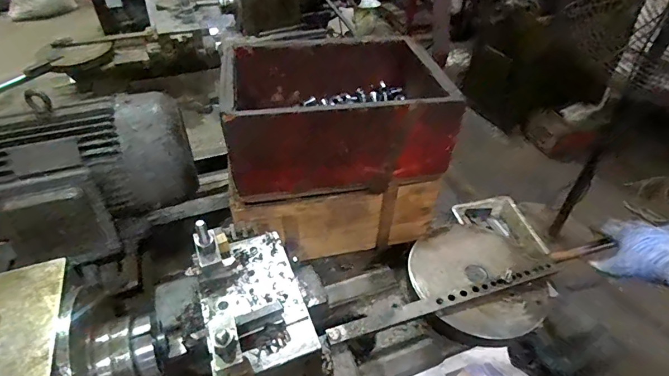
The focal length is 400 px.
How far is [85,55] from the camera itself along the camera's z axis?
1148 mm

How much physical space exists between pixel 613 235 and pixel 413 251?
303 millimetres

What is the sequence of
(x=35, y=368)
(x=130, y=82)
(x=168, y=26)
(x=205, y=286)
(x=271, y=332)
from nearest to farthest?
(x=35, y=368), (x=271, y=332), (x=205, y=286), (x=168, y=26), (x=130, y=82)

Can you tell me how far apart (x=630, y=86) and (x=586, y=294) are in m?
1.299

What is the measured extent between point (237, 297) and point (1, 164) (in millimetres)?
389

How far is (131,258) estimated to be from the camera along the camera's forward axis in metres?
0.655

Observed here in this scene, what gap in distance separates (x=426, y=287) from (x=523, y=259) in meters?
0.162

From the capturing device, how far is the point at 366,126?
0.567 meters

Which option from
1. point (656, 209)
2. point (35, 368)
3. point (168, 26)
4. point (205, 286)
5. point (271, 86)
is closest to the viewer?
point (35, 368)

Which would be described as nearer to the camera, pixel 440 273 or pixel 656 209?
pixel 440 273

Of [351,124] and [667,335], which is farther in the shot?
[667,335]

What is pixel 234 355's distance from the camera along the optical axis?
0.380 meters

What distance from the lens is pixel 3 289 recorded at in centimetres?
36.0

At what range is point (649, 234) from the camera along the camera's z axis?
1.816 feet

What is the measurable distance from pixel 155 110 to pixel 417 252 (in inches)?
18.05

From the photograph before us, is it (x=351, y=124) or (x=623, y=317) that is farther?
(x=623, y=317)

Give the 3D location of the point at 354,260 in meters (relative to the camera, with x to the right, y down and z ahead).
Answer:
(0.037, 0.135, 0.749)

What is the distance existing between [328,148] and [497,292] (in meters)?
0.307

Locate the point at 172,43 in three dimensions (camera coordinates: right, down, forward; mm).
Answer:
(-433, -386, 1074)

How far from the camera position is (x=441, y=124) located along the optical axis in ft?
1.968

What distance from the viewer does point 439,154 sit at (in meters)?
0.640

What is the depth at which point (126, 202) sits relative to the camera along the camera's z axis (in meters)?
0.608

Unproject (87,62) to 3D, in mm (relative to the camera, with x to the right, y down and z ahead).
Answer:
(-701, -356, 1143)
